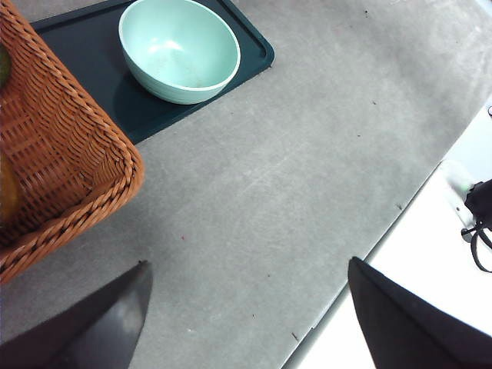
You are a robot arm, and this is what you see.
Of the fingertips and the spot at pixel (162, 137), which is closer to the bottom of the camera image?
The fingertips are closer to the bottom edge than the spot at pixel (162, 137).
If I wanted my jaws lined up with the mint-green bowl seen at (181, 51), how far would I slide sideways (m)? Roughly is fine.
Laterally, the mint-green bowl lies away from the gripper tips by 0.08 metres left.
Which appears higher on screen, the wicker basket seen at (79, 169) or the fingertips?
The wicker basket seen at (79, 169) is higher in the photo.
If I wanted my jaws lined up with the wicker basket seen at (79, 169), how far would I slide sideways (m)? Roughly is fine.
Laterally, the wicker basket lies away from the gripper tips by 0.15 metres left.
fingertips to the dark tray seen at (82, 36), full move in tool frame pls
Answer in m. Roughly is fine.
Measured from the fingertips in the gripper's own frame, the dark tray seen at (82, 36) lies 0.18 metres left, 0.09 metres up and 0.30 metres forward.
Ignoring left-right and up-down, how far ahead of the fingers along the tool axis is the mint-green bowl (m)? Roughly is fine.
The approach depth from the fingertips to the mint-green bowl is about 0.33 metres.
